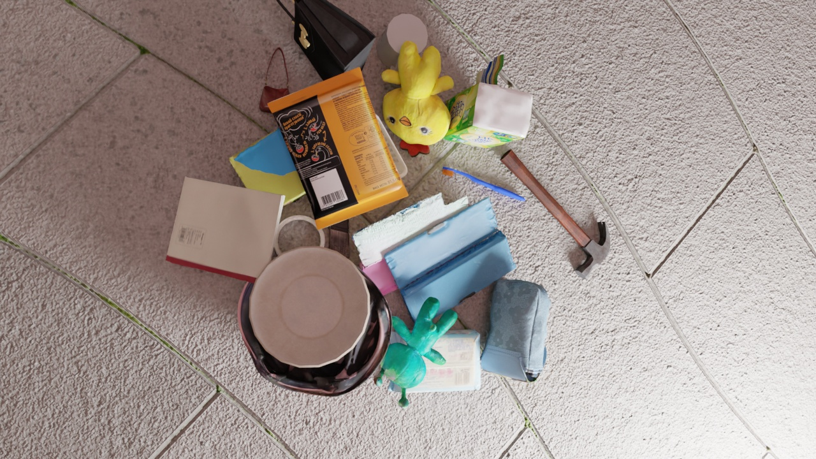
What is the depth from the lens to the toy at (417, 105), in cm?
104.9
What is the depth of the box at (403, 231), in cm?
106.9
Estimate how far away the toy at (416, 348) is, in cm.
102.5
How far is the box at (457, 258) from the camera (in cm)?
108.9
